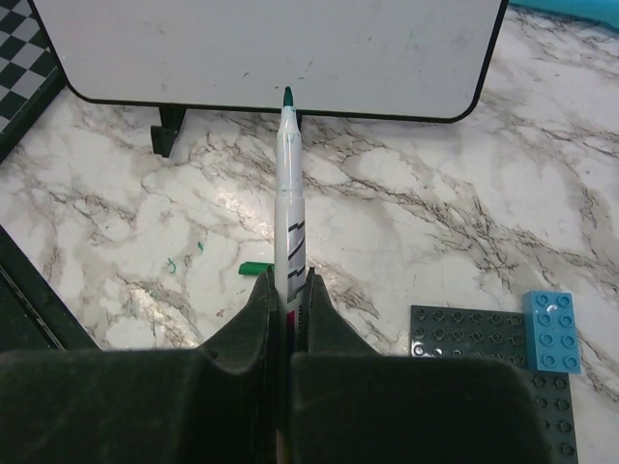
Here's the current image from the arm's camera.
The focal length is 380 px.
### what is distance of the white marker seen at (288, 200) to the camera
12.0 centimetres

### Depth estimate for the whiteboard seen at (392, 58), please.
33.2 centimetres

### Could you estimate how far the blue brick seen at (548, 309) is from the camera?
31.0 centimetres

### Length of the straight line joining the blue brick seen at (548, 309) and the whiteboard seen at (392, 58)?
25.1 centimetres

